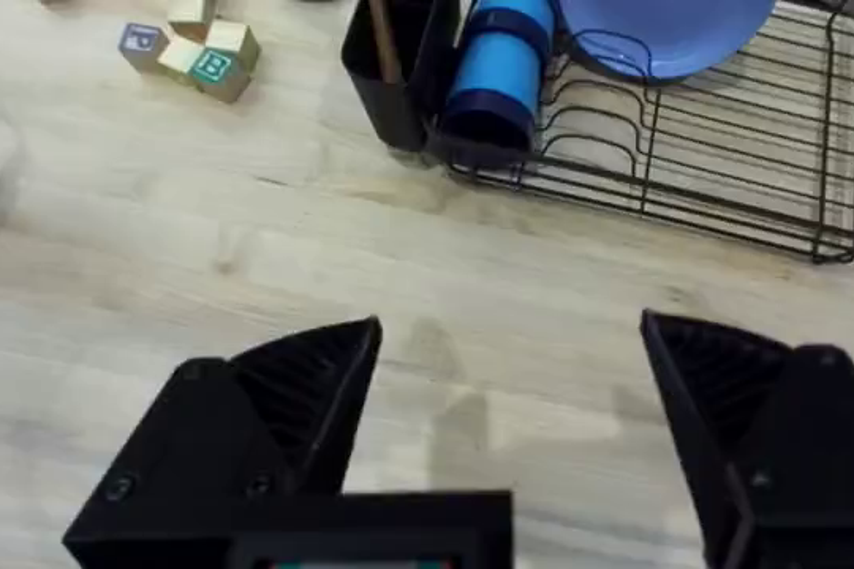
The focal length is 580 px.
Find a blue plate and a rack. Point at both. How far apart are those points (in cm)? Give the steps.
Blue plate: pixel (657, 40), depth ≈ 51.9 cm
Rack: pixel (769, 152), depth ≈ 54.2 cm
Gap in the image plane ≈ 14.7 cm
Depth gap = 54.2 − 51.9 = 2.3 cm
Total distance = √(gap in the image plane² + depth gap²) = √(14.7² + 2.3²) = 14.9 cm
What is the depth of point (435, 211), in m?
0.502
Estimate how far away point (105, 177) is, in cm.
49.1
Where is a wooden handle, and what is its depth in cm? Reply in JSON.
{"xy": [396, 70], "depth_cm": 43.5}
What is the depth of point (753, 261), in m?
0.508
